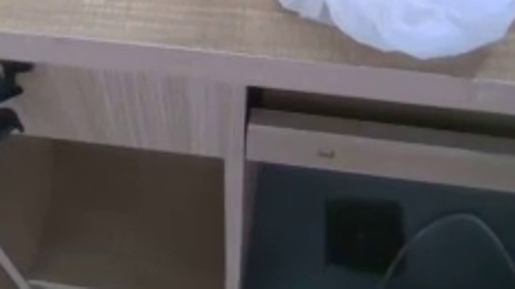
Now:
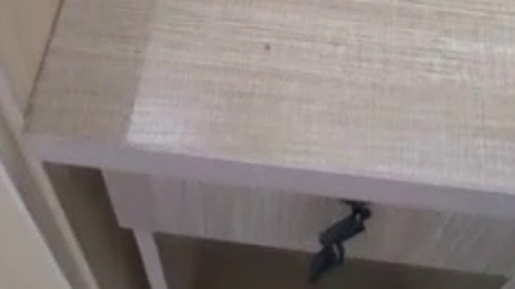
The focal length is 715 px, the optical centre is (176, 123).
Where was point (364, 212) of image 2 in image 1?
[14, 70]
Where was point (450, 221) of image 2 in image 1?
[102, 86]
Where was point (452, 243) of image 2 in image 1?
[126, 114]
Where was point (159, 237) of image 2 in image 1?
out of view
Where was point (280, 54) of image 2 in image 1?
out of view
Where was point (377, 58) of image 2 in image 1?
out of view
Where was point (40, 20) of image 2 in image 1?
out of view
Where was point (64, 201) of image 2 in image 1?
out of view
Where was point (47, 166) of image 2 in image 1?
out of view
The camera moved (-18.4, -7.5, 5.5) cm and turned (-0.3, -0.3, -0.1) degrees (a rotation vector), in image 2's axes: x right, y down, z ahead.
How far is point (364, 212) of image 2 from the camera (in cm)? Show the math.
Same point in image 1: (14, 70)
Lens distortion: small
Corrected for the turn = (14, 70) rotated by (0.3, 0.3, 0.1) degrees = (18, 66)
Shift in x = 18 - 364 = -346 px
Pixels from centre = 18 - 176 = -158 px
Depth = (focal length × move right - pixels from centre × move ahead) / shift = (715 × (-18.4) - (-158) × 5.5) / (-346) = (-13156 - (-869)) / (-346) = -12287 / (-346) = 35.5 cm
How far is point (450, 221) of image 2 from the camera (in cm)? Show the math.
Same point in image 1: (102, 86)
Lens distortion: small
Corrected for the turn = (102, 86) rotated by (0.3, 0.3, 0.1) degrees = (106, 82)
Shift in x = 106 - 450 = -344 px
Pixels from centre = 106 - 176 = -70 px
Depth = (focal length × move right - pixels from centre × move ahead) / shift = (715 × (-18.4) - (-70) × 5.5) / (-344) = (-13156 - (-385)) / (-344) = -12771 / (-344) = 37.1 cm
